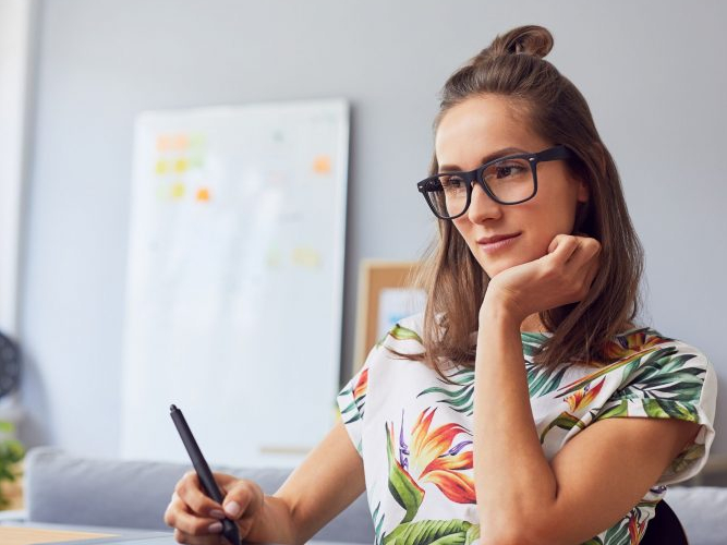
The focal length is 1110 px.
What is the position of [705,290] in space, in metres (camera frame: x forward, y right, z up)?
(3.84, 1.17, -0.06)

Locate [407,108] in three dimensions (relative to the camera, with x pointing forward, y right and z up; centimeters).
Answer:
(435, 17, 64)

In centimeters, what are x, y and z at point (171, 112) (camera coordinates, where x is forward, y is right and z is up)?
(479, -83, 69)

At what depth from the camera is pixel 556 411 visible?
116 cm

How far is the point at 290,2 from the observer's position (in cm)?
465

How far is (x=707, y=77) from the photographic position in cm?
389

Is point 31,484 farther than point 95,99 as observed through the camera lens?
No

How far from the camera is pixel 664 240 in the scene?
154 inches

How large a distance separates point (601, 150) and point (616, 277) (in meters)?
0.14

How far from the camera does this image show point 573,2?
4.11 metres

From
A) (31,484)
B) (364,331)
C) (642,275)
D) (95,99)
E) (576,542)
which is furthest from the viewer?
(95,99)

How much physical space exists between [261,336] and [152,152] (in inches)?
38.9

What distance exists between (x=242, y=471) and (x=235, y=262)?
2.57 m

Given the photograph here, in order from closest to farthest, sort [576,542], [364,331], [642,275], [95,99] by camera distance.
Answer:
[576,542]
[642,275]
[364,331]
[95,99]

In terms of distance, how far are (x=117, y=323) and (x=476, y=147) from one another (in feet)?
12.7

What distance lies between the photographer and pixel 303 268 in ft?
14.5

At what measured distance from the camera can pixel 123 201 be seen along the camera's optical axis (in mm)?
4908

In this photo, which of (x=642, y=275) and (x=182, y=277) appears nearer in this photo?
(x=642, y=275)

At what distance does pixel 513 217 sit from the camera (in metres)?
1.19

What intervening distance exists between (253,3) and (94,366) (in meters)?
1.74

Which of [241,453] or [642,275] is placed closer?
[642,275]

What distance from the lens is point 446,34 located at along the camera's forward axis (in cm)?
432

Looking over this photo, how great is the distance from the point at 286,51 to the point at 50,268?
150 centimetres
